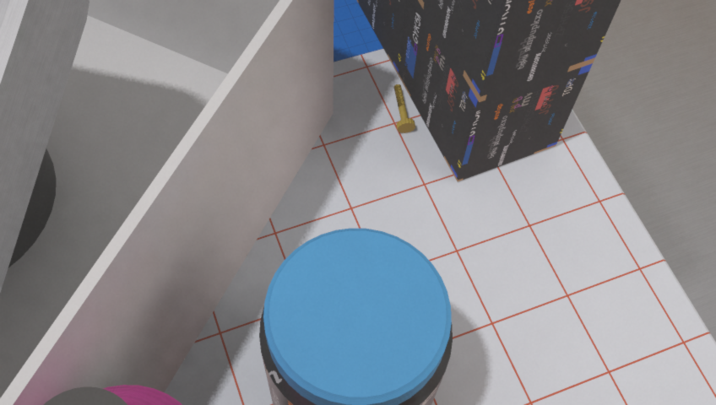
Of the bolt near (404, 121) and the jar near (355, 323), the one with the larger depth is the bolt.
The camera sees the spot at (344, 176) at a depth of 0.414 m.
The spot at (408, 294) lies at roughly 0.280 m from the camera.
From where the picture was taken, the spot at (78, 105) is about 0.426 m away.
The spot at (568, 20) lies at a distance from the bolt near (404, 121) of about 0.114 m.
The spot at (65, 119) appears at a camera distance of 0.421 m.
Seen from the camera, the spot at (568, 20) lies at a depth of 0.327 m.
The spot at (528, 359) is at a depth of 0.371 m.
